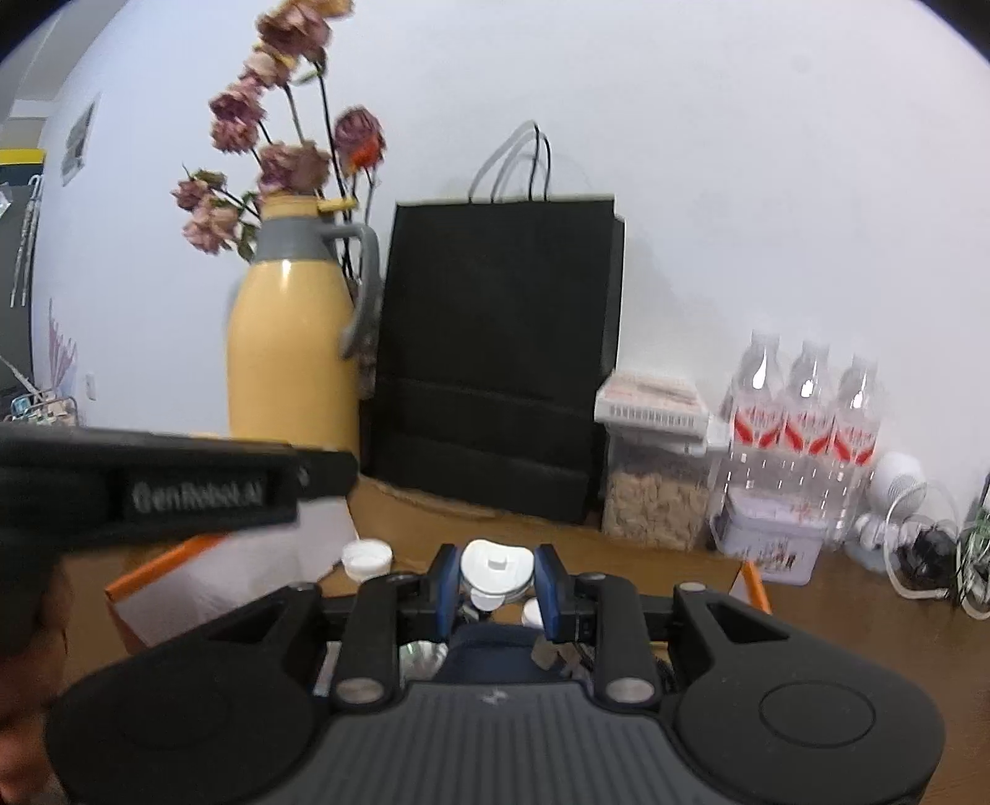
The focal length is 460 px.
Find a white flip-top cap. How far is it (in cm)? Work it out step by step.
Pixel: (496, 571)
Endpoints: (487, 611), (501, 544)
Apparent size = √((501 - 487)² + (611 - 544)²) = 68 px
Actual size ≈ 2.3 cm
Distance = focal length × actual size / apparent size = 460 × 2.3 / 68 = 15.6 cm
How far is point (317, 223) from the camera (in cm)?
36.7
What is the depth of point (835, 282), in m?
0.390
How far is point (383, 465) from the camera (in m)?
0.527
